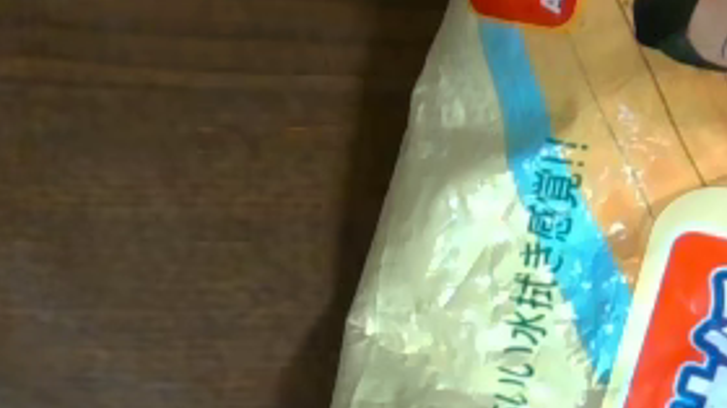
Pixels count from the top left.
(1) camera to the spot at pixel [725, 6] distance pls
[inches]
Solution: 4.8
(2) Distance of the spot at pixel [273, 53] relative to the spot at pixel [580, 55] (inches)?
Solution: 2.4
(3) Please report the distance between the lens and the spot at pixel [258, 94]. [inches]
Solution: 6.4
